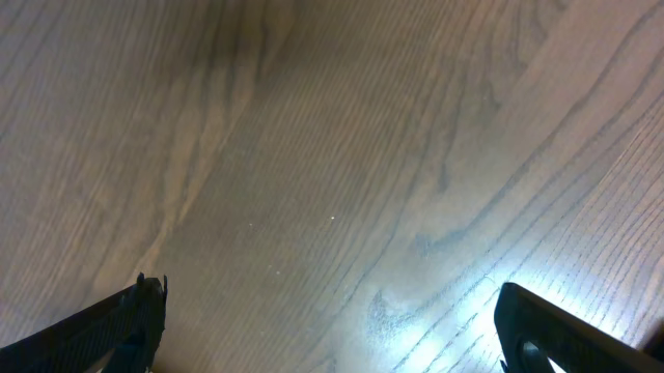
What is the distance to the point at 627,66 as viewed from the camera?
0.828 feet

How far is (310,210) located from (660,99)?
28.2 cm

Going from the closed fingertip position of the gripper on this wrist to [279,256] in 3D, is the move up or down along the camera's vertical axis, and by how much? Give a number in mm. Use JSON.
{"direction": "down", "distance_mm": 28}

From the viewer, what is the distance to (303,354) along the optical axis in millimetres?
301

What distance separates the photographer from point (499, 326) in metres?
0.094

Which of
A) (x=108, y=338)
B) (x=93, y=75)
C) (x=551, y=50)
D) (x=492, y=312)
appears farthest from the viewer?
(x=93, y=75)

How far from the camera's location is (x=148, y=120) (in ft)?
0.980

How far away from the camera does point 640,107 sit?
0.833 ft

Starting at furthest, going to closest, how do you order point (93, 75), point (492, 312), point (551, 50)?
point (93, 75) > point (492, 312) > point (551, 50)

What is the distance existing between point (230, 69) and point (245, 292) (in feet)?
0.644

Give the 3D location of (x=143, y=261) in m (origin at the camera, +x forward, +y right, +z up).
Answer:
(0.311, -0.172, -0.071)

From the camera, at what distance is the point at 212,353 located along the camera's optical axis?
1.021 ft

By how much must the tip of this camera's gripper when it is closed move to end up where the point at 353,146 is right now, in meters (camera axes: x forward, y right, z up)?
(0.186, 0.020, 0.067)

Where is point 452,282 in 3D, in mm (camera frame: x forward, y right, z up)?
(281, 104, -82)

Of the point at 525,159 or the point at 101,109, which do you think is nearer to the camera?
the point at 525,159

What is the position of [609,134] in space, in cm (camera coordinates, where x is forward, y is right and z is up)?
(25.8, 21.7, 3.9)

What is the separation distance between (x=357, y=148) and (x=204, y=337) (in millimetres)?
223

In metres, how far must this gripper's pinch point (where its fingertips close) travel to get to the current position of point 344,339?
0.225

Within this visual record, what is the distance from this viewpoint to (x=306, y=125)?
0.283m

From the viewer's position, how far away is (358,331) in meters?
0.294

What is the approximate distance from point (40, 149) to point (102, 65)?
10.1 cm

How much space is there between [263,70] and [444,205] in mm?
189

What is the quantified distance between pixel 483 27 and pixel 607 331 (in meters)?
0.264

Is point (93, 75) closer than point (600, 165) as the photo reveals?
No

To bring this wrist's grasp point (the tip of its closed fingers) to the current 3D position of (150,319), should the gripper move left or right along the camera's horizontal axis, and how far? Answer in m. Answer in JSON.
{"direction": "left", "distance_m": 0.047}

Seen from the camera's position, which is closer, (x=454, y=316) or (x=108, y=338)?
(x=108, y=338)

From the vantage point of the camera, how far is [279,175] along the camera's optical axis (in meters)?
0.289
